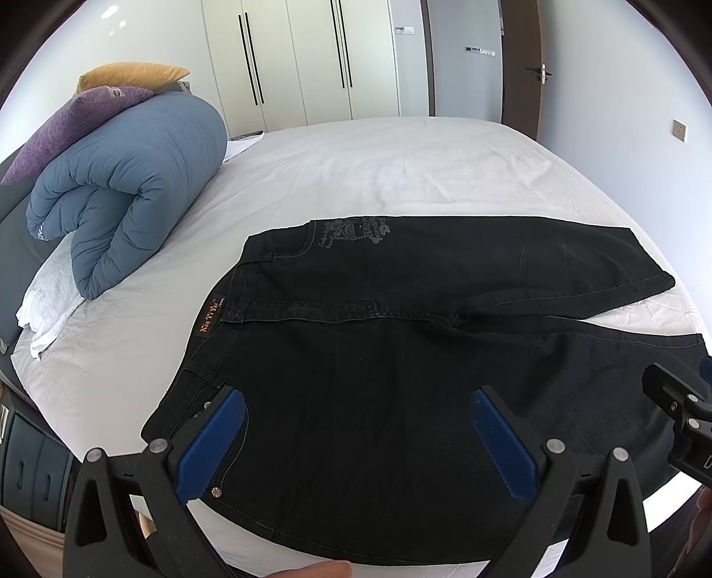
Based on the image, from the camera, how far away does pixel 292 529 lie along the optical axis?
151 millimetres

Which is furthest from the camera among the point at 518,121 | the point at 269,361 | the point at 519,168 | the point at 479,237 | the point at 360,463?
the point at 518,121

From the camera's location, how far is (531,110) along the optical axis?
1.788 metres

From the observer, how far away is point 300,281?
334 mm

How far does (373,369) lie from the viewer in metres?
0.244

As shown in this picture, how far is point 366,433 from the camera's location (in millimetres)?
204

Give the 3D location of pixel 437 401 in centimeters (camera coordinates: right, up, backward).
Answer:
(7.1, -8.1, -21.5)

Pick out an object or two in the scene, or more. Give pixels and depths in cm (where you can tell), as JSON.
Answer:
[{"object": "rolled blue duvet", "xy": [120, 205]}, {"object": "white bed", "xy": [378, 169], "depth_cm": 57.7}, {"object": "waistband", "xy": [208, 318], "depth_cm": 30.3}]

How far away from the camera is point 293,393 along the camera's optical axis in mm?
234

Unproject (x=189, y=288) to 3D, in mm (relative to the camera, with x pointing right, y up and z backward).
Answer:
(-252, 27, -369)

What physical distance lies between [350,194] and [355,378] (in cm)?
38.5

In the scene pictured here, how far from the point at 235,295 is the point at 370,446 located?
0.797 feet

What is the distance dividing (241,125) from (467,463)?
3.221 meters

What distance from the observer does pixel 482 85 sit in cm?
226.2

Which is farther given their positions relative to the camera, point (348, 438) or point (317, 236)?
point (317, 236)

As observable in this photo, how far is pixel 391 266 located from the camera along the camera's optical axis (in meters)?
0.340

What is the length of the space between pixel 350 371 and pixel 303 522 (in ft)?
0.460

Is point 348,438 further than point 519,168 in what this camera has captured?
No
